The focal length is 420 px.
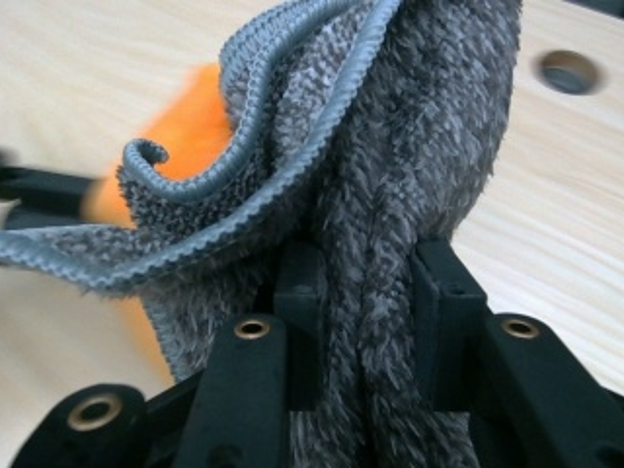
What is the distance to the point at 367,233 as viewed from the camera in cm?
9.2

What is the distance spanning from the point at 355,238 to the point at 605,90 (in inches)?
12.42

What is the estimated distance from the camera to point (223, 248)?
0.084m

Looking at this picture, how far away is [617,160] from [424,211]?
25.9cm

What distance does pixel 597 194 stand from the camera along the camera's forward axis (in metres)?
0.261

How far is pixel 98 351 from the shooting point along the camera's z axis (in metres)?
0.226

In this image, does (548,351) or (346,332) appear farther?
(346,332)

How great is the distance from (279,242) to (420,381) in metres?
0.041

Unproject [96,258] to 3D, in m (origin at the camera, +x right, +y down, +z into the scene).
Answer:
(-0.042, 0.005, 0.083)

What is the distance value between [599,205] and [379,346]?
243 millimetres

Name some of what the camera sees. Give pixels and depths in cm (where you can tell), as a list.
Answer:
- cloth [381, 147]: 9.4 cm
- plush [190, 125]

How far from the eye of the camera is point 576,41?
12.97 inches

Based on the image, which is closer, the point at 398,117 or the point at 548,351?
the point at 548,351

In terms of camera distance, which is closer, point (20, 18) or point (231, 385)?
point (231, 385)

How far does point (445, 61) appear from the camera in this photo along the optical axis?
0.093m

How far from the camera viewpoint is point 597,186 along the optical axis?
0.264m

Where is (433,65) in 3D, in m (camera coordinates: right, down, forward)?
(0.027, -0.038, 0.094)

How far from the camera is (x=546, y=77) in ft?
1.033
